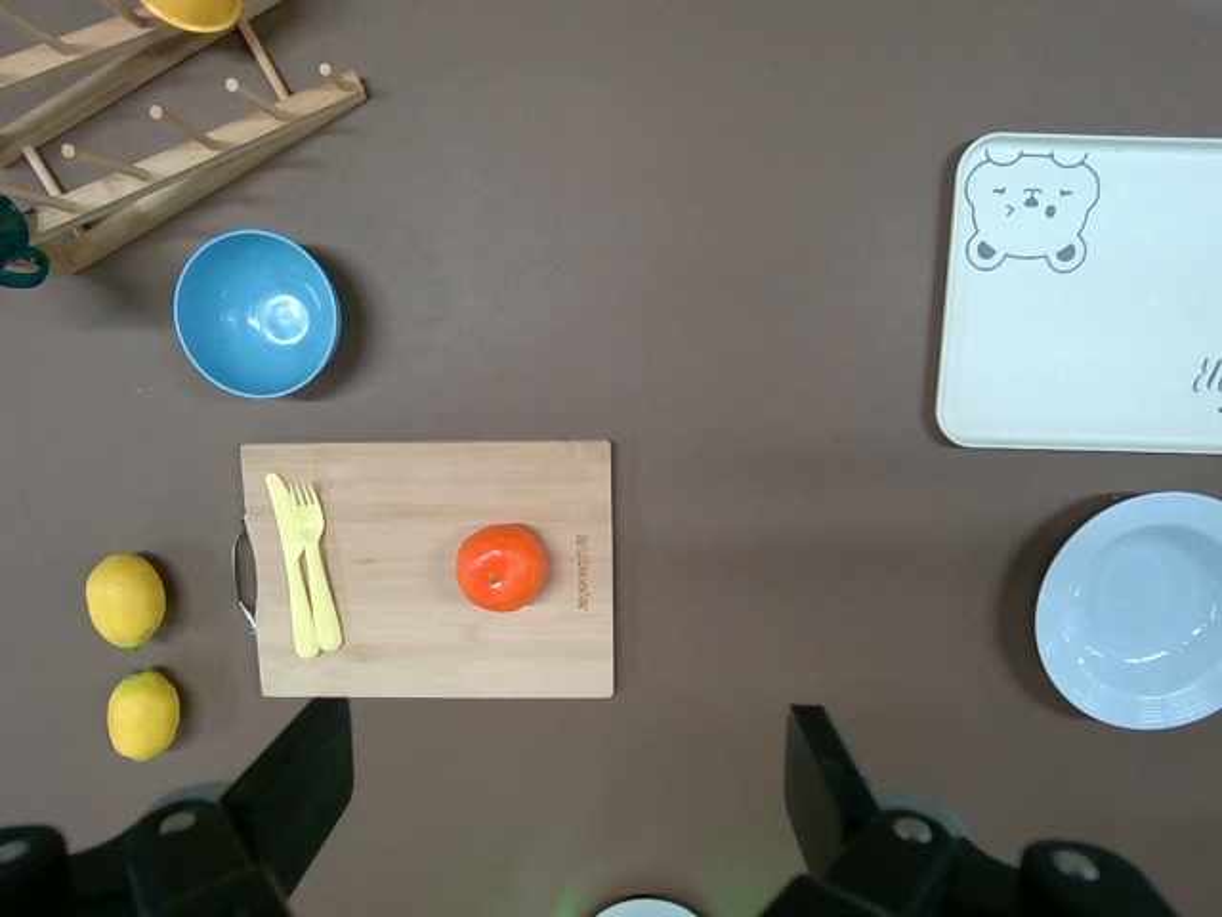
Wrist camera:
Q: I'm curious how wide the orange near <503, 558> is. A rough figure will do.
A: approximately 75 millimetres
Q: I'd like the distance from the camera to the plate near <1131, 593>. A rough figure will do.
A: approximately 675 millimetres
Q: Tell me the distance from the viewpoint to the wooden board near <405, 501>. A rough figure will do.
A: approximately 663 millimetres
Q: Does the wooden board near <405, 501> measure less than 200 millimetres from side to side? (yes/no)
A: no
